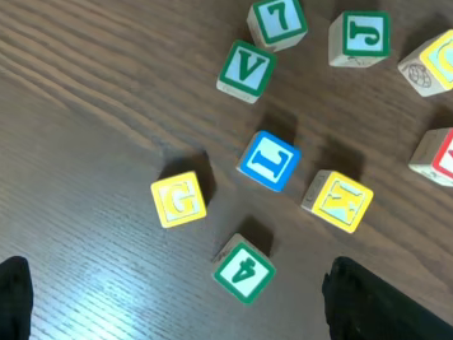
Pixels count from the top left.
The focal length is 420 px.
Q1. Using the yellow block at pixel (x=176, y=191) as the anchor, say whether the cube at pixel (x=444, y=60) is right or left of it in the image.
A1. right

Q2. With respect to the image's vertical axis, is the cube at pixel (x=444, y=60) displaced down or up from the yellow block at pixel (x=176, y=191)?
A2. up

